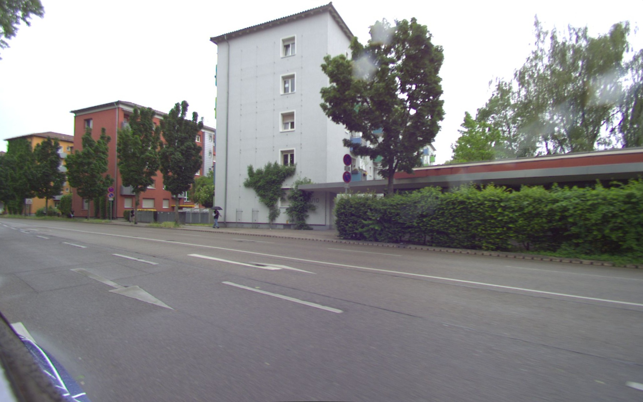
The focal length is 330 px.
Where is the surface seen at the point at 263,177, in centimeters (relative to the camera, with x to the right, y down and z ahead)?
(-408, -167, 2547)

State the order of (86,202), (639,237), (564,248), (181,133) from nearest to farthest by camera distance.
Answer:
(639,237), (564,248), (181,133), (86,202)

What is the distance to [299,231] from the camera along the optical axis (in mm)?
23244

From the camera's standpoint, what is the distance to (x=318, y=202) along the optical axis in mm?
23479

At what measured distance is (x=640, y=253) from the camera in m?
9.67

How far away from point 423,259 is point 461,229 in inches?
140

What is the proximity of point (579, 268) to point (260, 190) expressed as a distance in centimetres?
2022

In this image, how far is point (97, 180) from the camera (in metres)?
39.2

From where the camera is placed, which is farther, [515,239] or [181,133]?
[181,133]

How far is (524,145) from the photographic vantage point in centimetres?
3129

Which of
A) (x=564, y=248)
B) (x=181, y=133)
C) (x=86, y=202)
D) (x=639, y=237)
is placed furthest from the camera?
(x=86, y=202)

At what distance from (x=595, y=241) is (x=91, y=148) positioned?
47.7 metres

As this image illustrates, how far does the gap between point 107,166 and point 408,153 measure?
40.9 metres

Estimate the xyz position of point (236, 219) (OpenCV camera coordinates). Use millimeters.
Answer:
(-6325, 1515, 26505)

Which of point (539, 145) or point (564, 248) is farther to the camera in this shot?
point (539, 145)

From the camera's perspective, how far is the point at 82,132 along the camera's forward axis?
158ft

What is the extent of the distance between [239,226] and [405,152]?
48.8ft

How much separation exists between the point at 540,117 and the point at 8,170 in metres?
79.9

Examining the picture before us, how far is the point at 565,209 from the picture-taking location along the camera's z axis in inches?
420

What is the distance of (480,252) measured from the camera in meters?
12.0

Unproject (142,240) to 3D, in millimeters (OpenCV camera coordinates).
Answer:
(-8036, 1818, 15442)

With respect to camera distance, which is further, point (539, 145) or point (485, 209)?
point (539, 145)

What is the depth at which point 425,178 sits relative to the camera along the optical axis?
16573 millimetres
